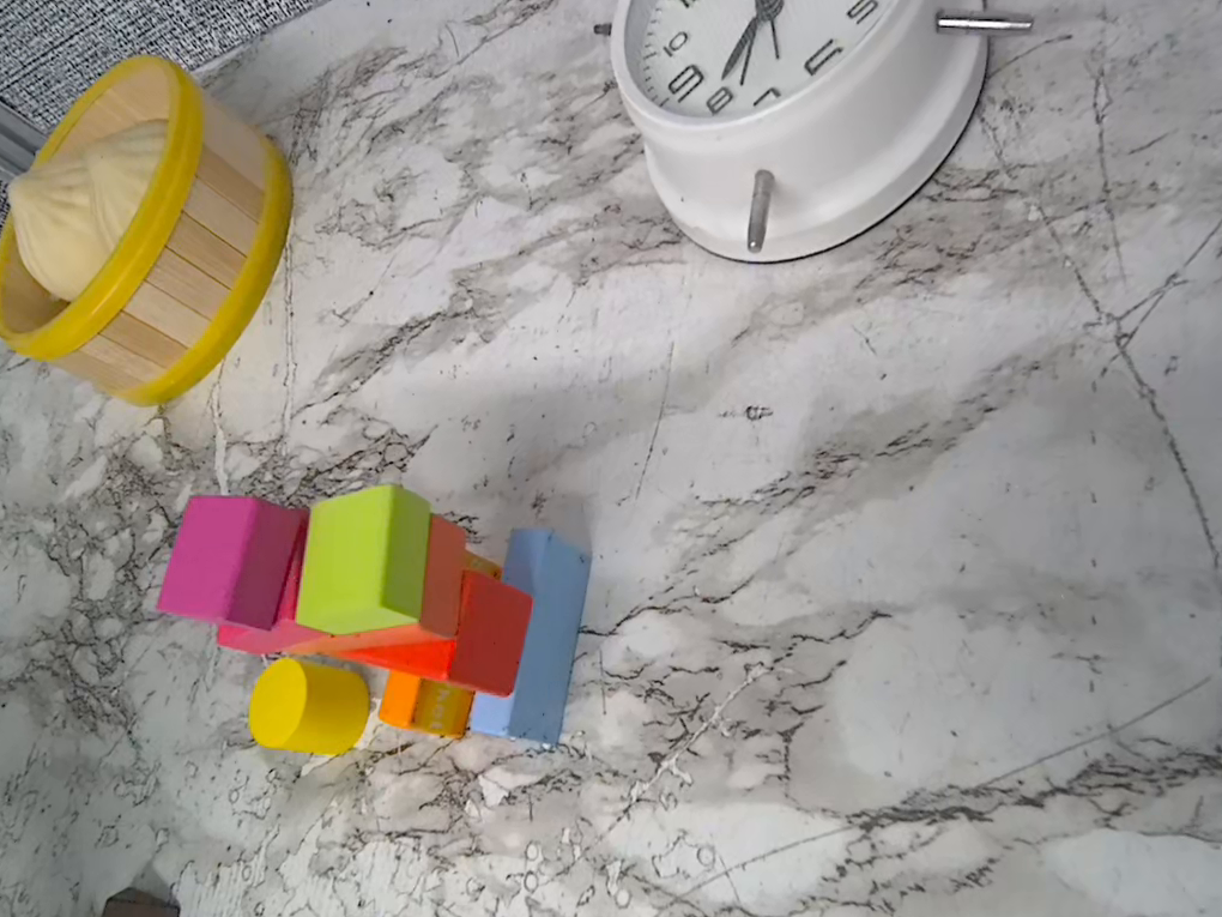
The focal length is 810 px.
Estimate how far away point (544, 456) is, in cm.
29.8
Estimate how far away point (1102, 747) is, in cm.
18.8
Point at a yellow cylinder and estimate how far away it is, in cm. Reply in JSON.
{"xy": [312, 704], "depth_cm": 28.1}
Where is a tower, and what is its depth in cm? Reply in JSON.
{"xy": [371, 614], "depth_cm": 19.4}
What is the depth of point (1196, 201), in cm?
21.1
